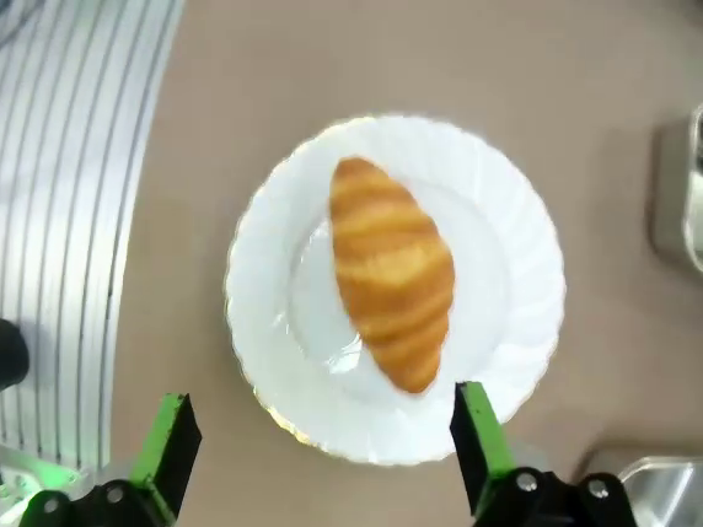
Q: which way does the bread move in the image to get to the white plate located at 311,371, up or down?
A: Down
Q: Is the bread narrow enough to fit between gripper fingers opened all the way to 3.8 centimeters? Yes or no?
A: No
